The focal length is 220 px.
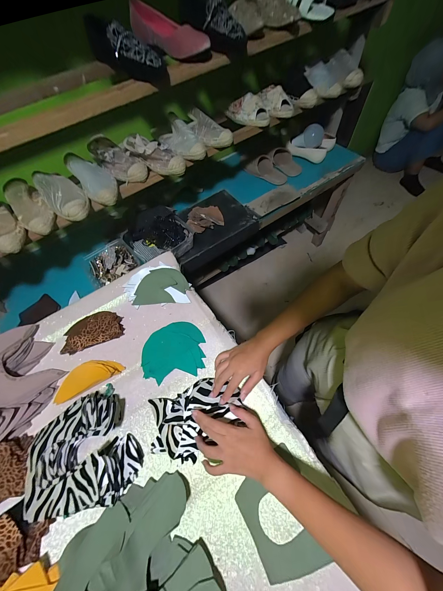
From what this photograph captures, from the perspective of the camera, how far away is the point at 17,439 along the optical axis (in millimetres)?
442

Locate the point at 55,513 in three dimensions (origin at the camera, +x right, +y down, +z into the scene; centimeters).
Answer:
(-26.2, 34.4, 36.1)

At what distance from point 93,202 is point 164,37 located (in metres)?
0.419

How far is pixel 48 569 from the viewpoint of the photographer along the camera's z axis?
1.176 feet

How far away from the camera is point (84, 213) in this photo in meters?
0.538

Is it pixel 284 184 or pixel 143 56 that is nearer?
pixel 143 56

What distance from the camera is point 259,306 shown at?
1327 mm

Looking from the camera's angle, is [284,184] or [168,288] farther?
[284,184]

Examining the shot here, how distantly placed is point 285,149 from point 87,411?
3.682 ft

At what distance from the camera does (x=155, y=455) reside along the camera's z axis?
42.1 cm

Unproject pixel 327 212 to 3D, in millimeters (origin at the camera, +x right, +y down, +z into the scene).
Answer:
(622, -490, 1281)

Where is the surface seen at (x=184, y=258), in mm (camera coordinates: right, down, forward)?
(-128, -130, 767)

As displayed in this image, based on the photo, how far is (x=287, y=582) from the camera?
0.342 metres

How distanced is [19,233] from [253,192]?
82.9cm

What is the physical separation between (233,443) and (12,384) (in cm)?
47.4

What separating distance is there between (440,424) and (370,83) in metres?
1.840

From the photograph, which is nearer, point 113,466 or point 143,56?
point 113,466

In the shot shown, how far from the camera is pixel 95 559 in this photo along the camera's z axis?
348 mm

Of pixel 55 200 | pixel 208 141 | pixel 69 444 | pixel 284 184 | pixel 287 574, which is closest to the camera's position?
pixel 287 574

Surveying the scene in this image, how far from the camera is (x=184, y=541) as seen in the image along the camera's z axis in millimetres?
366

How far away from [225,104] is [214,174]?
0.781 feet

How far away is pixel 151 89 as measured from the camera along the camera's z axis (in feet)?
1.527

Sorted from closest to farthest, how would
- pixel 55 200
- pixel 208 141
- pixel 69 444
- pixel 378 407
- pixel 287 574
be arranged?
pixel 378 407
pixel 287 574
pixel 69 444
pixel 55 200
pixel 208 141
